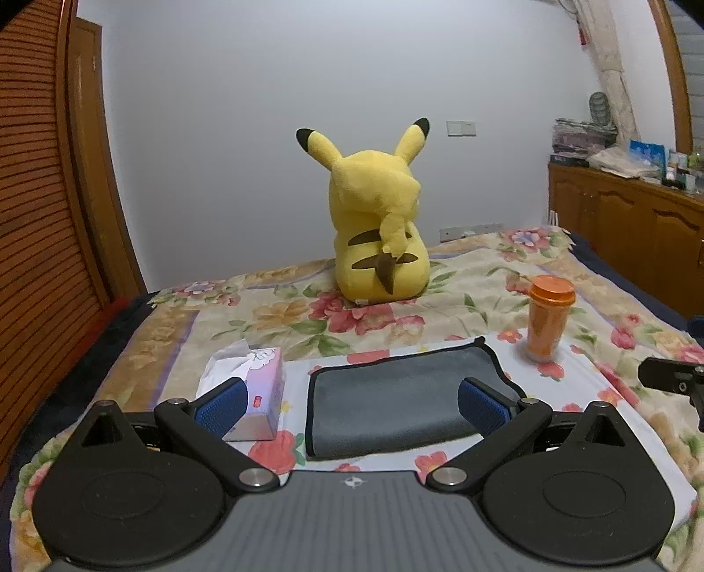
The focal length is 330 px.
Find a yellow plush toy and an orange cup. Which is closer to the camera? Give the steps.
Yellow plush toy: pixel (382, 263), depth ≈ 71.7 cm
Orange cup: pixel (551, 295), depth ≈ 43.6 cm
Depths: 43.6 < 71.7
Answer: orange cup
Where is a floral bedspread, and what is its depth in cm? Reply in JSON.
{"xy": [294, 308], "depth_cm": 83.2}
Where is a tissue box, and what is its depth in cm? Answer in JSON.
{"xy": [265, 380], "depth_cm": 45.4}
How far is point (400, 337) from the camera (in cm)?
66.0
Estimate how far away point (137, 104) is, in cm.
127.8
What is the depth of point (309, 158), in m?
1.571
